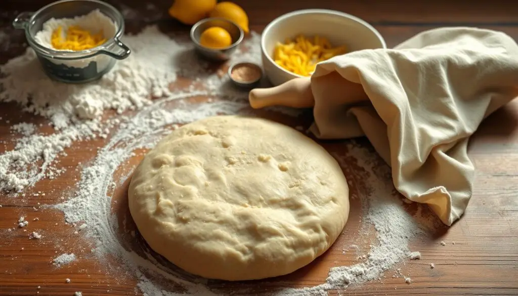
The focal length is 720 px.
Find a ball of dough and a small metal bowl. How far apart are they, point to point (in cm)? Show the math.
Ball of dough: pixel (239, 198), depth ≈ 97.4 cm
Small metal bowl: pixel (220, 51), depth ≈ 121.3 cm
Gap across the image ≈ 23.4 cm
Depth gap = 121.3 − 97.4 = 23.9 cm
Straight-line distance = √(gap across the image² + depth gap²) = √(23.4² + 23.9²) = 33.4 cm
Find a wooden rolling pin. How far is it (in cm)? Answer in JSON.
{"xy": [284, 94], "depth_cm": 110.1}
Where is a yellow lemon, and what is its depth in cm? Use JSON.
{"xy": [215, 38], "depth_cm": 121.2}
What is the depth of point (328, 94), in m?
1.086
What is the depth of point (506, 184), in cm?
107.9
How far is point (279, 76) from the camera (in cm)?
114.9
